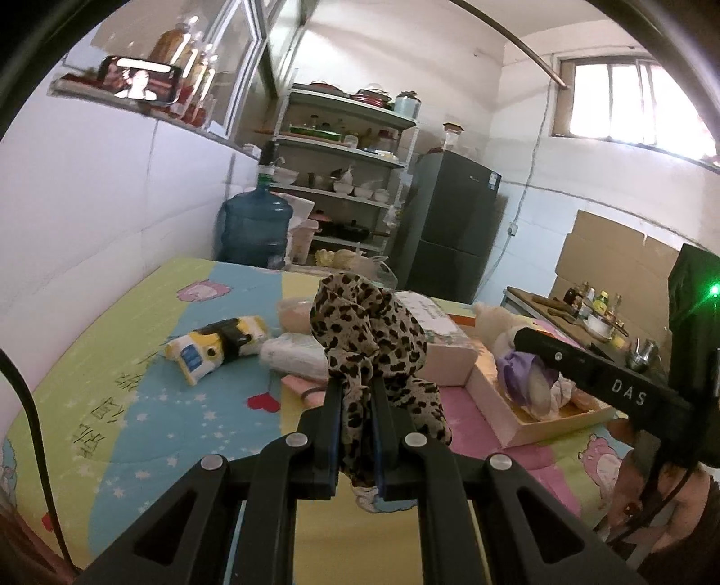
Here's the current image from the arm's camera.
Q1. Tell me the distance from the viewpoint to the white soft pack @ column 293, row 355. I need it in millimeters. Format: JSON
A1. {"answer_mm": 225}

Q2. What distance is there between the leopard-print cloth @ column 367, row 328 and pixel column 276, row 425 (millimeters)? Format: JSON
A2. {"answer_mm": 130}

Q3. Say which is more distant from the camera: the dark fridge @ column 455, row 224 or the colourful table cover @ column 134, row 405. Format: JSON
A3. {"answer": "dark fridge"}

Q4. Distance, the dark fridge @ column 455, row 224 to pixel column 227, row 429 (millimeters)? Format: JSON
A4. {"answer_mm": 2110}

Q5. between the leopard-print cloth @ column 367, row 328 and the yellow-and-white pouch @ column 216, row 348 which is further from camera
Format: JSON
A5. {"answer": "yellow-and-white pouch"}

Q6. i need the depth for the shelf rack @ column 346, row 179
I need it in millimeters. Format: JSON
A6. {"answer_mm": 1846}

Q7. In terms of depth, which comes first from the camera: pixel column 290, row 255 or pixel column 287, row 447? Format: JSON
A7. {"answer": "pixel column 287, row 447"}

Q8. am i right that pixel column 379, row 211 is further from camera than pixel column 352, row 541
Format: JSON
A8. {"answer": true}

